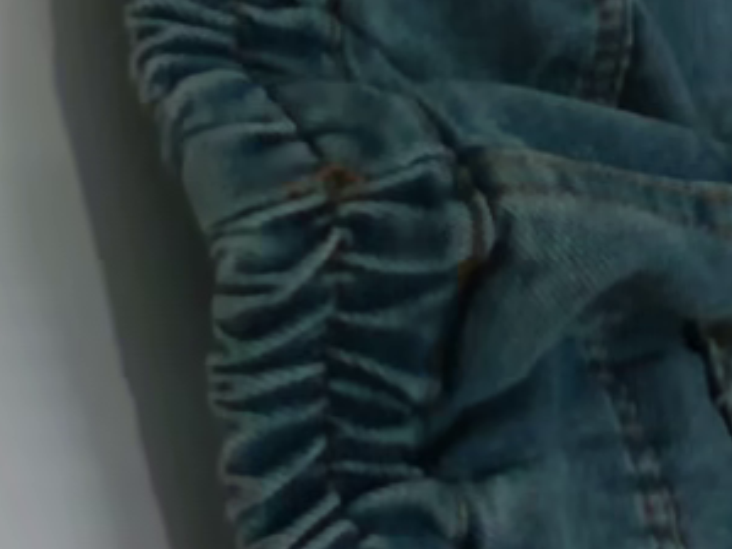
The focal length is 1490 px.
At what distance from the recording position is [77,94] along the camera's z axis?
0.23 meters

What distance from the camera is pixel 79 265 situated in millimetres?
224

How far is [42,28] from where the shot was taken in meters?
0.23

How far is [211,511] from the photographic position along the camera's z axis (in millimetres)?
228

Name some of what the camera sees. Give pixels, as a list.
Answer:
- ruffled waist (285, 248)

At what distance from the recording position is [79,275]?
0.22 meters

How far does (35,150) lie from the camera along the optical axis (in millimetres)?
224
